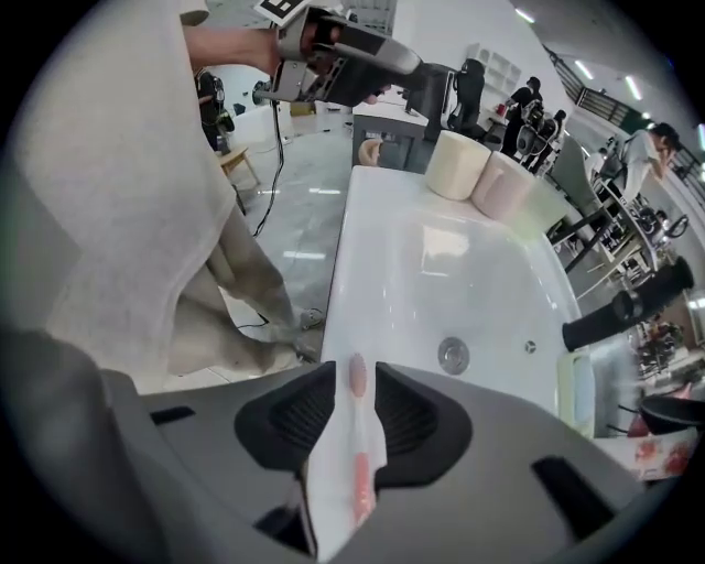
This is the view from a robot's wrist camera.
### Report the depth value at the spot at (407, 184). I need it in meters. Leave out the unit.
0.26

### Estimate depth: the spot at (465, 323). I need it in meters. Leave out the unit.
0.26

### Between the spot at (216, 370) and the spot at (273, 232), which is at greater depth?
spot at (273, 232)

